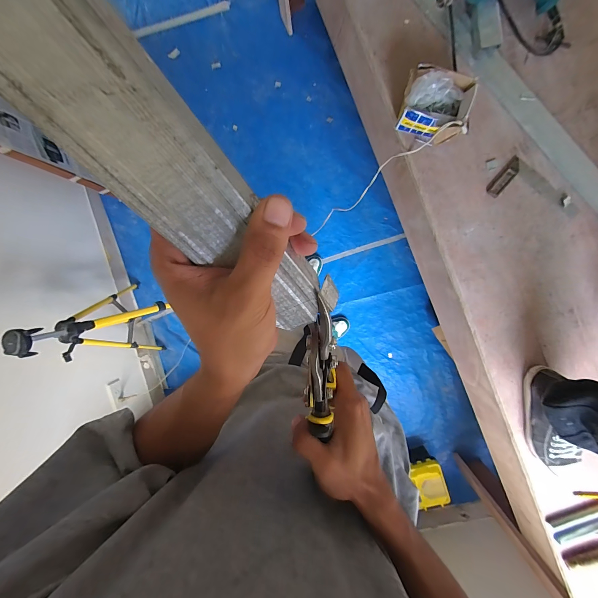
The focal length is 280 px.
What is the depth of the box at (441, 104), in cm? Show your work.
Edge pixels: (451, 70), (431, 144)
True size ≈ 17.6 cm
Size in the image = √((451 - 431)² + (144 - 70)²) = 77 px
Distance from the camera = focal length · true size / size in the image = 280 · 17.6 / 77 = 64.0 cm
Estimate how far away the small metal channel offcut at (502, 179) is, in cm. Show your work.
Edge pixels: (519, 159), (489, 194)
True size ≈ 11.4 cm
Size in the image = √((519 - 489)² + (194 - 159)²) = 46 px
Distance from the camera = focal length · true size / size in the image = 280 · 11.4 / 46 = 69.4 cm
